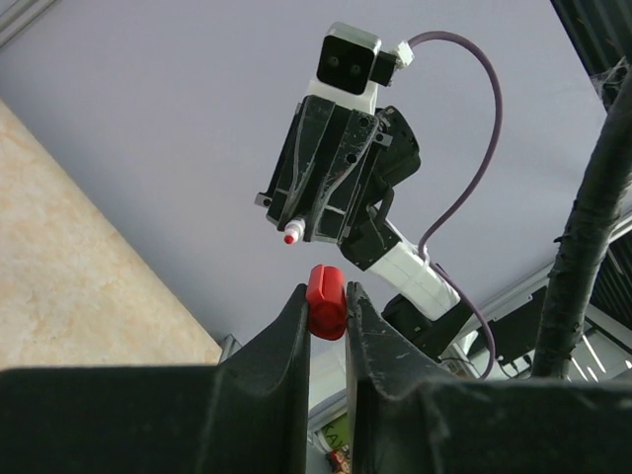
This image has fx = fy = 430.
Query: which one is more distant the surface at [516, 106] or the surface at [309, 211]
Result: The surface at [516, 106].
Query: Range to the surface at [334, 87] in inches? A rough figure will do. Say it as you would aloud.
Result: Fourteen inches.
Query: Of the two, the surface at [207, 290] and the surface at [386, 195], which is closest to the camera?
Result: The surface at [386, 195].
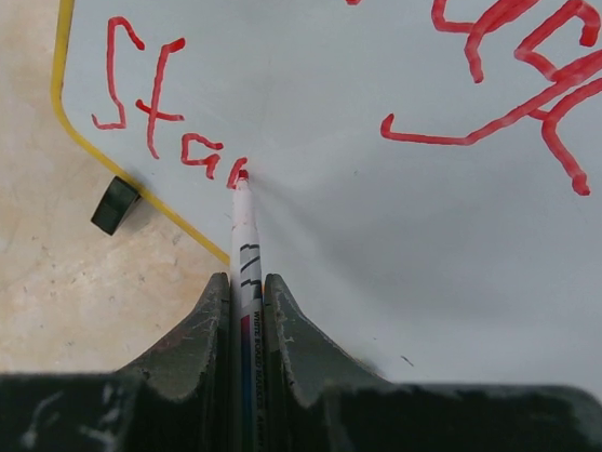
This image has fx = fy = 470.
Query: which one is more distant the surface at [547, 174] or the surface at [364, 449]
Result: The surface at [547, 174].
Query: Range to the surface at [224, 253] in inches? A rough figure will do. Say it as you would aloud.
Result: Nine inches.
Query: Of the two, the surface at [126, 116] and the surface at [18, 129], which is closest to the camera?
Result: The surface at [126, 116].
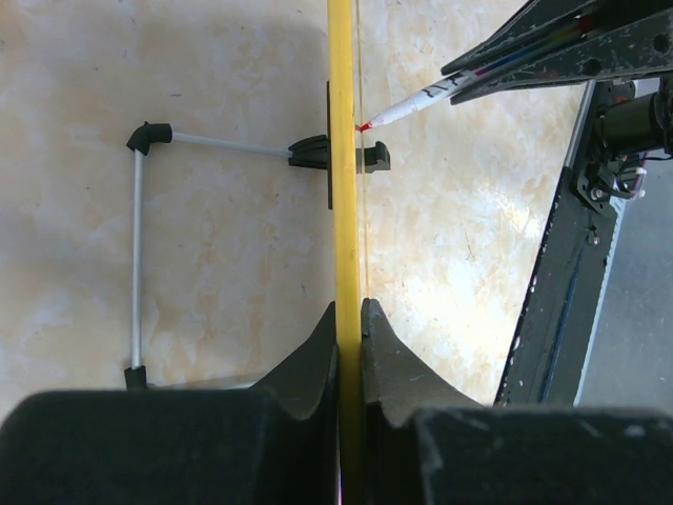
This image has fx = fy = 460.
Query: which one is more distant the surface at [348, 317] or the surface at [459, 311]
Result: The surface at [459, 311].
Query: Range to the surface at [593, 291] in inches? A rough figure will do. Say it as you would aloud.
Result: Twenty inches.
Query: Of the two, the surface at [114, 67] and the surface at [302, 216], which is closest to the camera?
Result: The surface at [114, 67].
